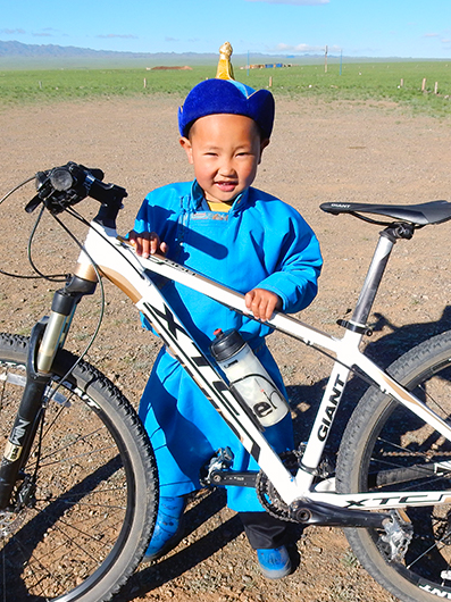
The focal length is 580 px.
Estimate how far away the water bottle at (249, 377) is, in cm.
211.3
